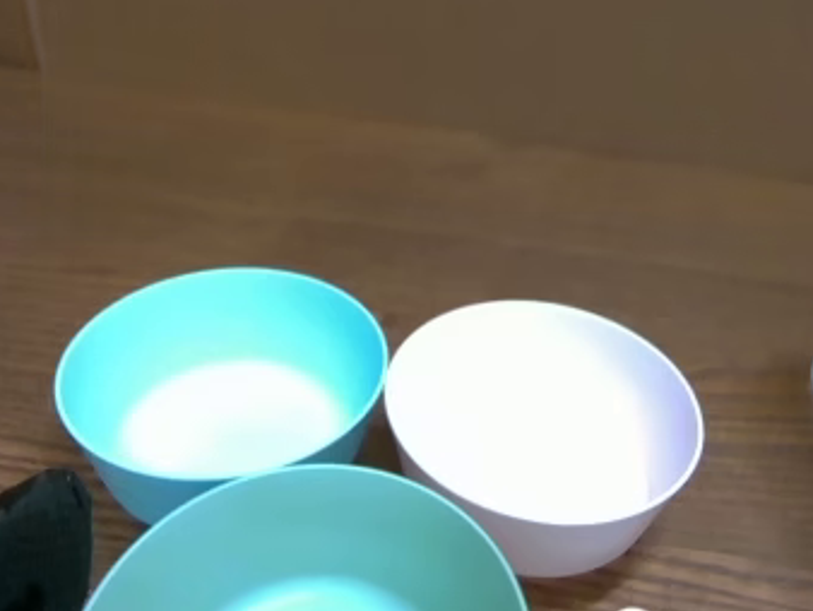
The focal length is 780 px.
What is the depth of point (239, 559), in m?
0.25
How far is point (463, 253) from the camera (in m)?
0.47
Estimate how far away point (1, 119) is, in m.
0.56
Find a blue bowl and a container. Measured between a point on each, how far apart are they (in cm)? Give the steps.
Blue bowl: at (220, 374), depth ≈ 34.7 cm
Container: at (544, 419), depth ≈ 34.2 cm
Offset across the image ≈ 14.5 cm
Depth offset = 34.7 - 34.2 = 0.5 cm
Distance = √(offset across the image² + depth offset²) = √(14.5² + 0.5²) = 14.5 cm
